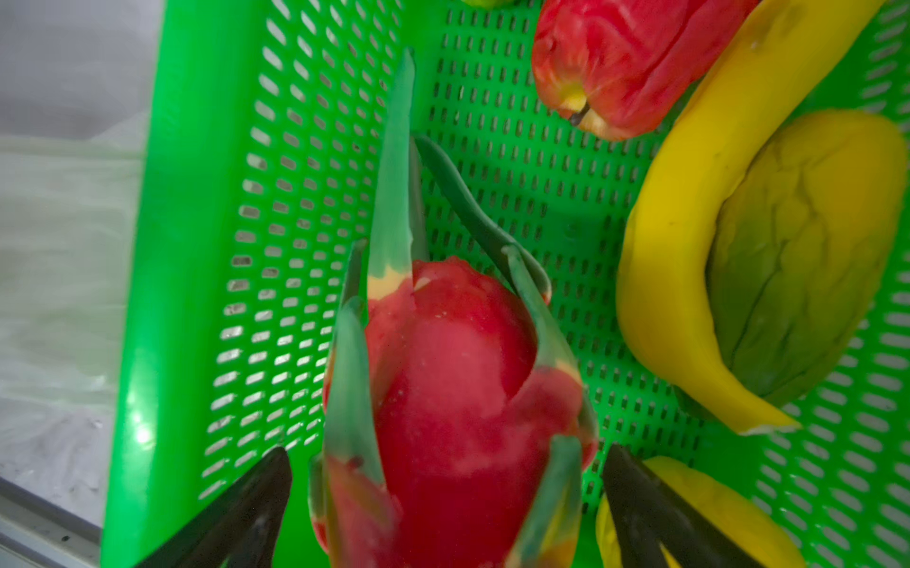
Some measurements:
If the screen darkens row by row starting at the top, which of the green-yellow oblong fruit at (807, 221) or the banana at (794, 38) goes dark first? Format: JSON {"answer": "the banana"}
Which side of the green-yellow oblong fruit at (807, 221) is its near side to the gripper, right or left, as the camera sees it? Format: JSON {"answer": "left"}
